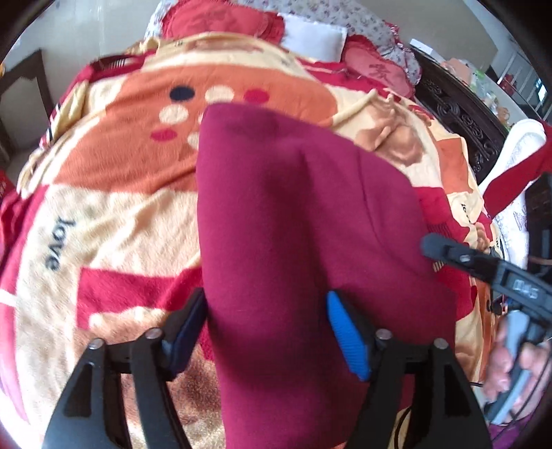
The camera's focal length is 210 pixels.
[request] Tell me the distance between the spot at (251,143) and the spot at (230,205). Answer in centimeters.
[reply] Approximately 5.3 centimeters.
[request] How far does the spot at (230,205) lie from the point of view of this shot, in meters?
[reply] Around 0.114 meters.
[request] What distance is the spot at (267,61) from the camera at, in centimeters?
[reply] Somewhere near 27.3 centimeters.
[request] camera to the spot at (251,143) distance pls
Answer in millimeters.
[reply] Maybe 137 millimeters.
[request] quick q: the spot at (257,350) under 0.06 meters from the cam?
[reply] no
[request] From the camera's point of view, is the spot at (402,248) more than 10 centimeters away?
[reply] yes
